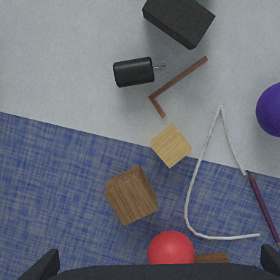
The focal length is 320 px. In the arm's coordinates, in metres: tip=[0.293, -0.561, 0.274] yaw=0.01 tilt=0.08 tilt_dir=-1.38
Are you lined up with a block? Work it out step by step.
Block: pixel (171, 145)
Going straight down, the gripper lands at: (154, 134)
Error right in the image ~ 0.019 m
Error up in the image ~ -0.009 m
Image right, in the arm's axes = (cos(yaw), sin(yaw)) = (cos(0.01), sin(0.01)) = (1.000, 0.010)
Image up, in the arm's axes = (-sin(yaw), cos(yaw)) = (-0.010, 1.000)
Move = error right * image right + error up * image up = 0.019 * (1.000, 0.010) + (-0.009) * (-0.010, 1.000) = (0.019, -0.009) m
Target = tip + move = (0.293, -0.561) + (0.019, -0.009) = (0.312, -0.570) m
Distance to move = sqrt(0.019**2 + (-0.009)**2) = 0.021 m
Lined up (within 0.02 m)? 0.021 >= 0.02, so no
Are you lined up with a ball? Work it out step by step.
Ball: pixel (171, 249)
Going straight down, the gripper lands at: (154, 134)
Error right in the image ~ 0.017 m
Error up in the image ~ -0.143 m
Image right, in the arm's axes = (cos(yaw), sin(yaw)) = (cos(0.01), sin(0.01)) = (1.000, 0.010)
Image up, in the arm's axes = (-sin(yaw), cos(yaw)) = (-0.010, 1.000)
Move = error right * image right + error up * image up = 0.017 * (1.000, 0.010) + (-0.143) * (-0.010, 1.000) = (0.018, -0.143) m
Target = tip + move = (0.293, -0.561) + (0.018, -0.143) = (0.311, -0.704) m
Distance to move = sqrt(0.018**2 + (-0.143)**2) = 0.144 m
Lined up (within 0.02 m)? 0.144 >= 0.02, so no
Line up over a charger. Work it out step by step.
Charger: pixel (135, 71)
Going straight down, the gripper lands at: (154, 134)
Error right in the image ~ -0.020 m
Error up in the image ~ 0.079 m
Image right, in the arm's axes = (cos(yaw), sin(yaw)) = (cos(0.01), sin(0.01)) = (1.000, 0.010)
Image up, in the arm's axes = (-sin(yaw), cos(yaw)) = (-0.010, 1.000)
Move = error right * image right + error up * image up = -0.020 * (1.000, 0.010) + 0.079 * (-0.010, 1.000) = (-0.021, 0.079) m
Target = tip + move = (0.293, -0.561) + (-0.021, 0.079) = (0.272, -0.482) m
Distance to move = sqrt((-0.021)**2 + 0.079**2) = 0.082 m
Lined up already (within 0.02 m)? 0.082 >= 0.02, so no
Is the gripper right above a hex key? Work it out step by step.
Hex key: pixel (172, 83)
Going straight down, the gripper lands at: (154, 134)
Error right in the image ~ 0.025 m
Error up in the image ~ 0.065 m
Image right, in the arm's axes = (cos(yaw), sin(yaw)) = (cos(0.01), sin(0.01)) = (1.000, 0.010)
Image up, in the arm's axes = (-sin(yaw), cos(yaw)) = (-0.010, 1.000)
Move = error right * image right + error up * image up = 0.025 * (1.000, 0.010) + 0.065 * (-0.010, 1.000) = (0.024, 0.065) m
Target = tip + move = (0.293, -0.561) + (0.024, 0.065) = (0.317, -0.496) m
Distance to move = sqrt(0.024**2 + 0.065**2) = 0.069 m
Lined up (within 0.02 m)? 0.069 >= 0.02, so no
